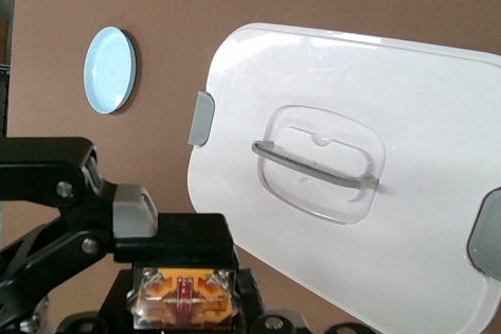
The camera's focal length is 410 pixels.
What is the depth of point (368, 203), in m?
0.35
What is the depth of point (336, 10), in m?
0.54
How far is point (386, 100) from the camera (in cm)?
34.0
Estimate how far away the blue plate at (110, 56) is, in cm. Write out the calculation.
Physical span ≈ 18.4 cm
Edge pixels: (110, 27), (110, 112)
Span in pixels = 112 − 27 = 85 px
Distance = focal length × physical span / span in pixels = 410 × 18.4 / 85 = 88.8 cm
